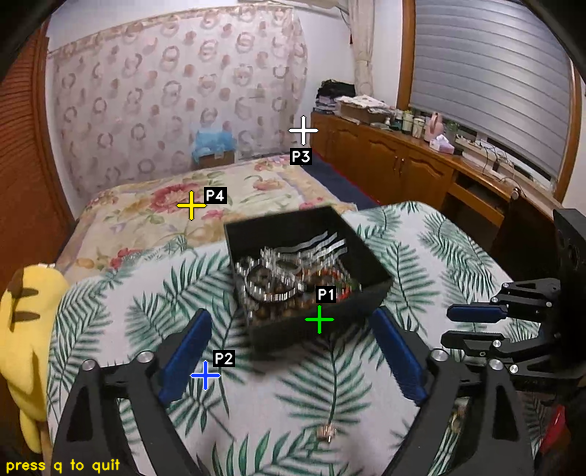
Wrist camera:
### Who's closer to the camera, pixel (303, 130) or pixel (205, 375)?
Pixel (205, 375).

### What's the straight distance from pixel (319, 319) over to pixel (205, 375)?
About 111 millimeters.

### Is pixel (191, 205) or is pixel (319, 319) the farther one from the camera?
Pixel (191, 205).

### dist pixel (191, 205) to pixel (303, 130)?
About 1612 millimeters.

